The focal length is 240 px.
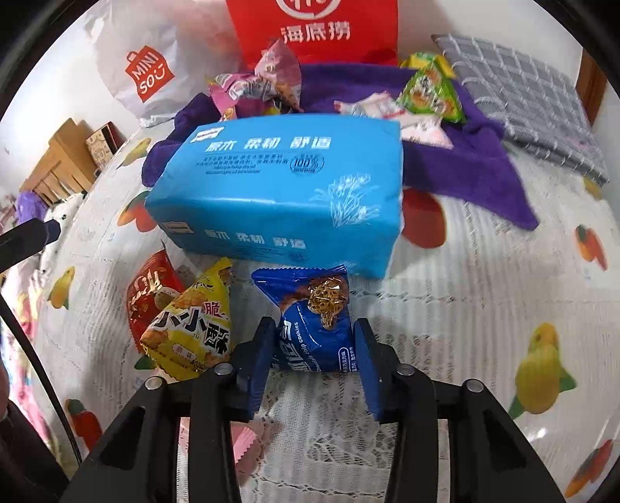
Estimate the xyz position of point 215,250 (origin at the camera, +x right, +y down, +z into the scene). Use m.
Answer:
(-0.068, -0.008, 0.153)

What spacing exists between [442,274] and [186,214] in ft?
0.524

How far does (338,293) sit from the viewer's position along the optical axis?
11.6 cm

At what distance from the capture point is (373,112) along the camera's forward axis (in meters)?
0.185

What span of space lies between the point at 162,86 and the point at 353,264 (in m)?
0.405

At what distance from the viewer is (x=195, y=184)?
0.116 m

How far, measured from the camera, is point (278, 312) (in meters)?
0.138

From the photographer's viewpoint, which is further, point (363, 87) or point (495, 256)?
point (363, 87)

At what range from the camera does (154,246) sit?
0.176m

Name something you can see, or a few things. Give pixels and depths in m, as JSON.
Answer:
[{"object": "blue chocolate-chip cookie packet", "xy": [302, 286], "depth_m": 0.120}, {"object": "yellow snack packet", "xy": [194, 329], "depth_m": 0.096}, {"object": "fruit-print tablecloth", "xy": [445, 308], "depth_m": 0.126}, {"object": "red packet", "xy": [149, 293], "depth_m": 0.126}]

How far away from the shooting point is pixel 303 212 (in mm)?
101

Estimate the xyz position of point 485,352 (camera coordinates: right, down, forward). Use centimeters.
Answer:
(10.2, 5.4, 10.9)

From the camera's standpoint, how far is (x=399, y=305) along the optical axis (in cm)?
13.1

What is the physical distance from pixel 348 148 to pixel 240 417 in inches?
4.90

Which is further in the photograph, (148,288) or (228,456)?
(148,288)

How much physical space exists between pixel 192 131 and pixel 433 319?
294mm

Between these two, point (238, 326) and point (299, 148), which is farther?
point (238, 326)

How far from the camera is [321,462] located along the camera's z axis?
0.305ft
